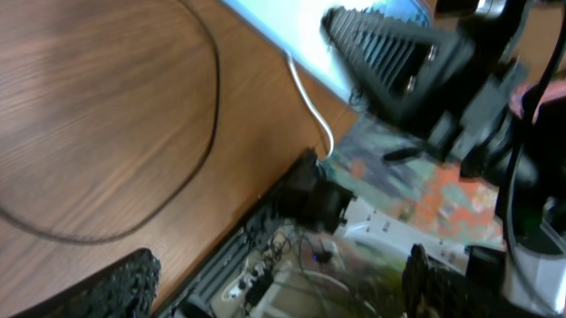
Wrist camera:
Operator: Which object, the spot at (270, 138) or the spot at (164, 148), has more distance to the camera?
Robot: the spot at (270, 138)
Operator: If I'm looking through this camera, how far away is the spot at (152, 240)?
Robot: approximately 16.7 inches
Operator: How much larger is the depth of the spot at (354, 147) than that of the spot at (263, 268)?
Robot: approximately 24.1 inches
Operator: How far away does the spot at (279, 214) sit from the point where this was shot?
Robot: approximately 21.8 inches
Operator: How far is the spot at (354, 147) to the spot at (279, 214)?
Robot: approximately 27.9 inches
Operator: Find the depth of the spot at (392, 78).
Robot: approximately 7.2 inches
